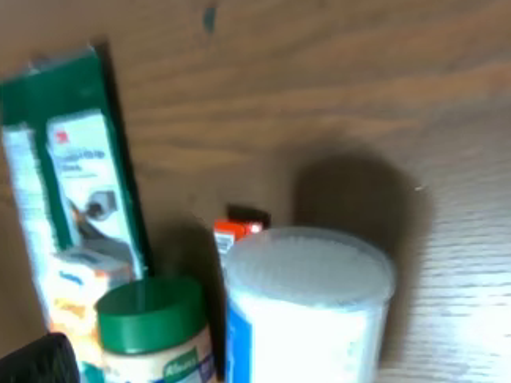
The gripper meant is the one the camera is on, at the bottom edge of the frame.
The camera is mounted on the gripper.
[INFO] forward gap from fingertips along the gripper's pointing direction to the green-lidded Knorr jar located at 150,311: 16.6 cm
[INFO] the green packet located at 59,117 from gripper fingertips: 34.1 cm
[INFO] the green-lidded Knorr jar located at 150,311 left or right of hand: left
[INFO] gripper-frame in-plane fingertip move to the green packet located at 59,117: 19.3 cm left / 3.4 cm down
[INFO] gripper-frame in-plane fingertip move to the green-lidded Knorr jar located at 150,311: 10.3 cm left / 11.6 cm down
